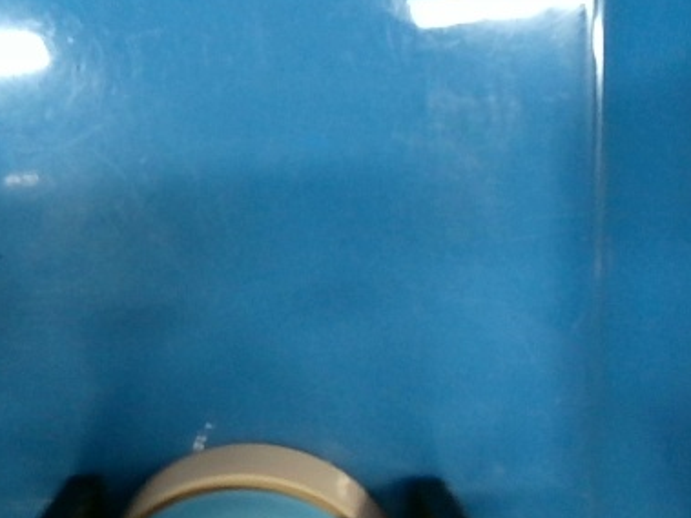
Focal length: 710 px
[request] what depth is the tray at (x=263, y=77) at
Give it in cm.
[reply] 13.2
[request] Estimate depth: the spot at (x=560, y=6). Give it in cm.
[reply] 13.0
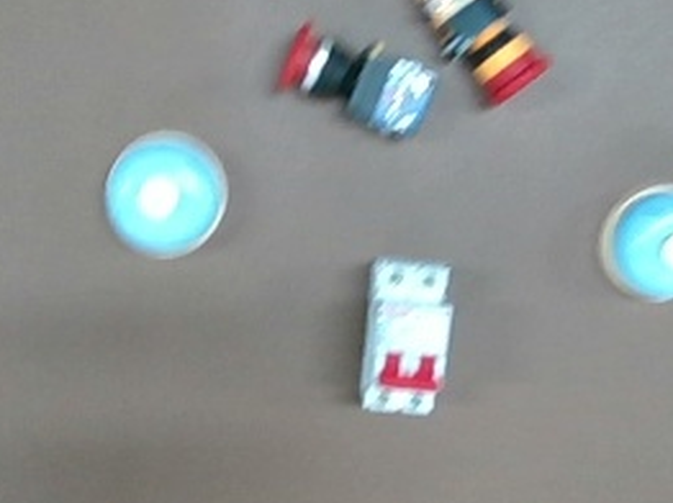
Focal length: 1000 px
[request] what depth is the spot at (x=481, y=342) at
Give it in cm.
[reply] 56.6
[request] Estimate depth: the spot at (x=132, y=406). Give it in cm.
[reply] 56.2
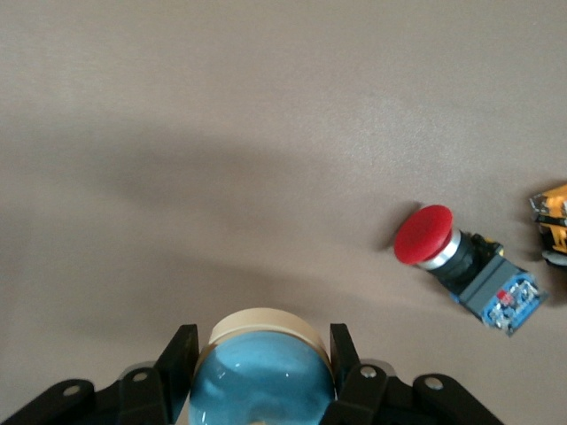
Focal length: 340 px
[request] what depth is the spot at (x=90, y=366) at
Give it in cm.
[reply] 22.0
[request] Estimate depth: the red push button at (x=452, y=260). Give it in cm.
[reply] 17.7
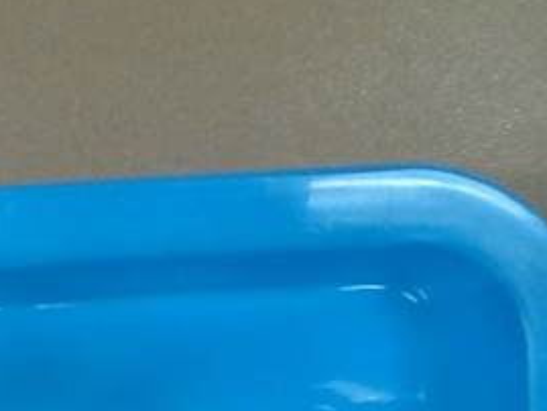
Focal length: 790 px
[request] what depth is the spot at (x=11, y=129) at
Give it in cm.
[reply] 16.9
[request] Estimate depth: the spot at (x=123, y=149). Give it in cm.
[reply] 17.1
